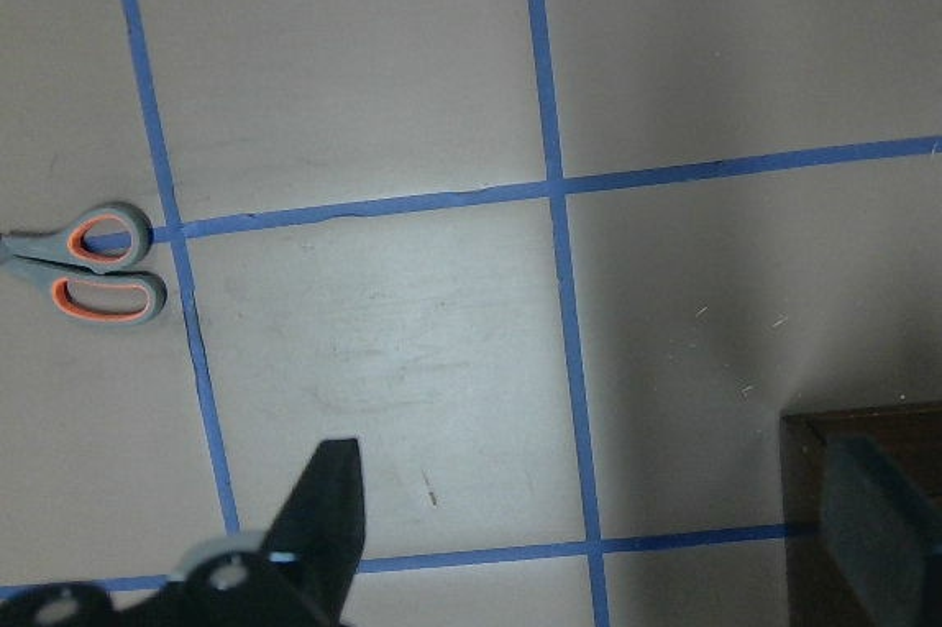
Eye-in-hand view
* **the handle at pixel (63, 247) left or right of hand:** left
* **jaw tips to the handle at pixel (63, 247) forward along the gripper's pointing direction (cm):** 30.5
